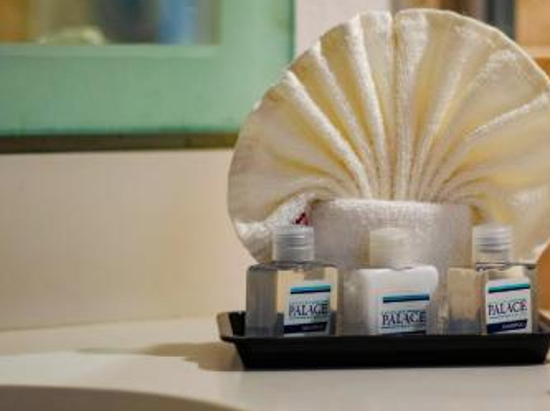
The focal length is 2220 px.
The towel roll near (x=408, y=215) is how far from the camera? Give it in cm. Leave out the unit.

128

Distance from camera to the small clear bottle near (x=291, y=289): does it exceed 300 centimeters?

no

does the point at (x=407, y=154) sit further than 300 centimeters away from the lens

no

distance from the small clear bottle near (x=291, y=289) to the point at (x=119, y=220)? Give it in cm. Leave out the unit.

21

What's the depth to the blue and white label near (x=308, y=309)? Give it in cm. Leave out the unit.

125

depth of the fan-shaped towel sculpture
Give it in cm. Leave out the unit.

130

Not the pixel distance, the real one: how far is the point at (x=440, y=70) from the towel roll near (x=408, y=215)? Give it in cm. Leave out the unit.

9

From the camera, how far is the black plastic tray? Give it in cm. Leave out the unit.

125

